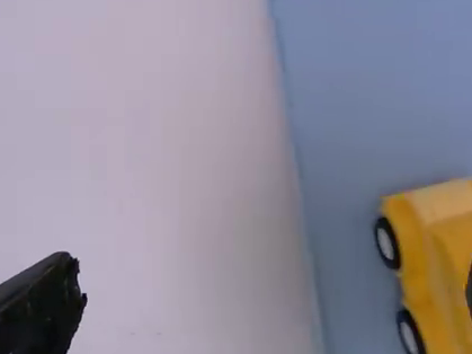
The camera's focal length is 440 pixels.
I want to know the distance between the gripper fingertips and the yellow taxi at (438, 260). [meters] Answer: Around 0.141 meters
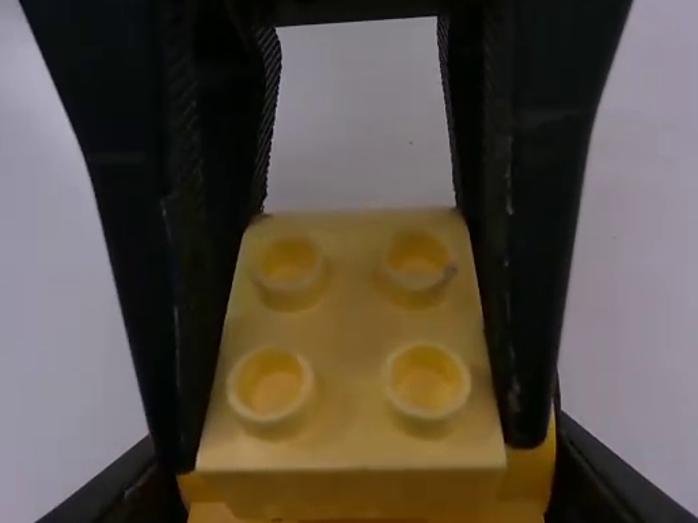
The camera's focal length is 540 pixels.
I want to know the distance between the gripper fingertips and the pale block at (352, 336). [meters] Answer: Around 0.033 meters
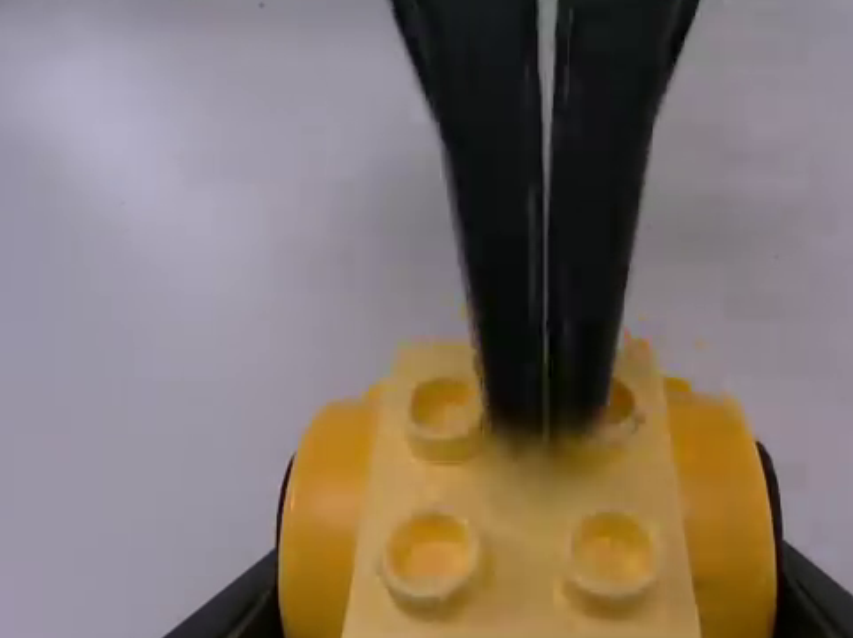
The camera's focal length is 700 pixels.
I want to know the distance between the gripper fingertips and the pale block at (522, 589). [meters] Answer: Around 0.032 meters
